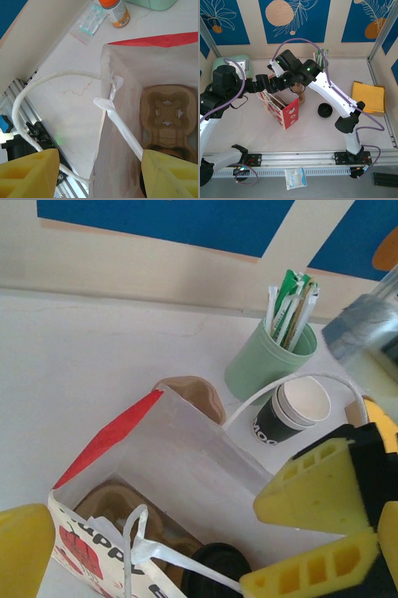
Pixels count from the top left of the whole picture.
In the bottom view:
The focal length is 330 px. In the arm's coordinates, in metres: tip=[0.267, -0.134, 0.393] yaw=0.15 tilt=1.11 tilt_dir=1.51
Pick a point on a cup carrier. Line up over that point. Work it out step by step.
Cup carrier: at (103, 501)
Where the gripper would land: (128, 577)
Error right in the picture ~ -0.011 m
Error up in the picture ~ 0.104 m
Picture right, in the arm's axes = (cos(yaw), sin(yaw)) = (cos(0.15), sin(0.15)) = (0.989, 0.149)
Picture up, in the arm's axes = (-sin(yaw), cos(yaw)) = (-0.149, 0.989)
Move = error right * picture right + error up * picture up = -0.011 * (0.989, 0.149) + 0.104 * (-0.149, 0.989) = (-0.026, 0.101) m
New position = tip + move = (0.267, -0.134) + (-0.026, 0.101) = (0.241, -0.033) m
Distance to move = sqrt((-0.026)**2 + 0.101**2) = 0.104 m
Lined up to begin with (within 0.02 m)? 0.104 >= 0.02, so no
